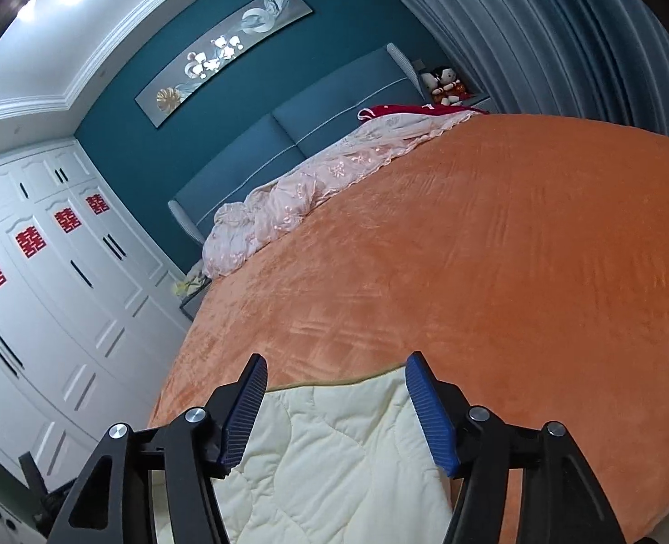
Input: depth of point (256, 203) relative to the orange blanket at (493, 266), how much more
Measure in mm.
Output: 1116 mm
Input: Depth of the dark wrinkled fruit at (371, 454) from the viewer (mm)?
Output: This photo doesn't show any dark wrinkled fruit.
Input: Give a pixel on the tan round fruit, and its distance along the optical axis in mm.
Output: I can't answer that: there isn't a tan round fruit in the photo.
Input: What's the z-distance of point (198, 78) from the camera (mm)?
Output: 1496 mm
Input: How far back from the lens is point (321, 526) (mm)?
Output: 199 mm
